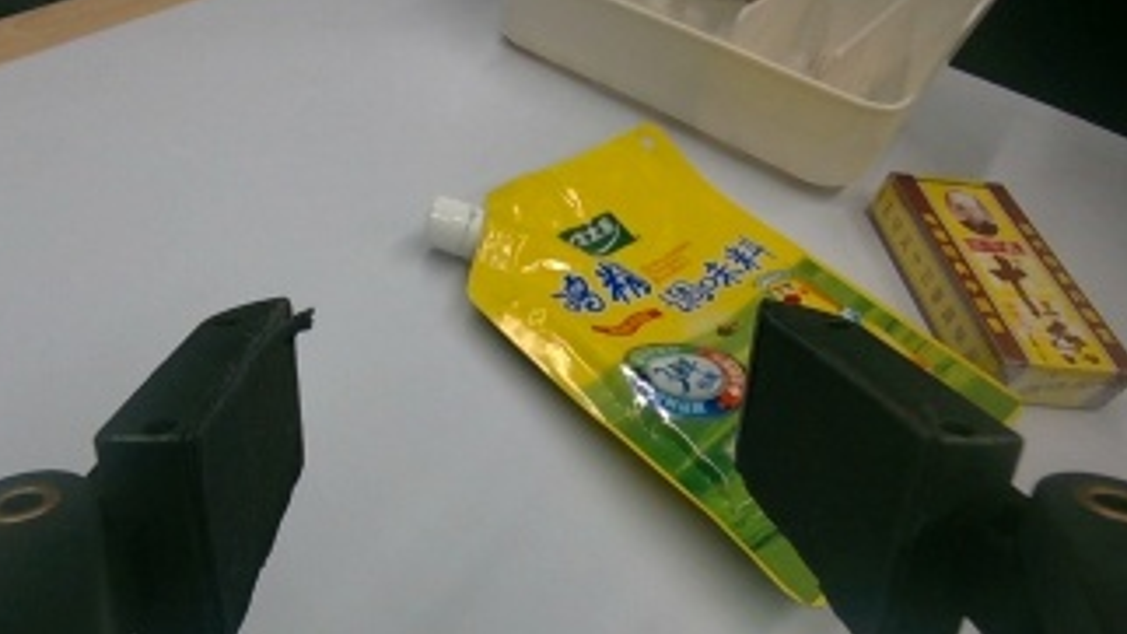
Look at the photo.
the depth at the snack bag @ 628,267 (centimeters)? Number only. 31.3
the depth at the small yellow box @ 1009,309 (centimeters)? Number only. 30.4
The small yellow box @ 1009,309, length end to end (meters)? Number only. 0.125
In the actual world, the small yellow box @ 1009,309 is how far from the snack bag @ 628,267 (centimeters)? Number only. 15.4
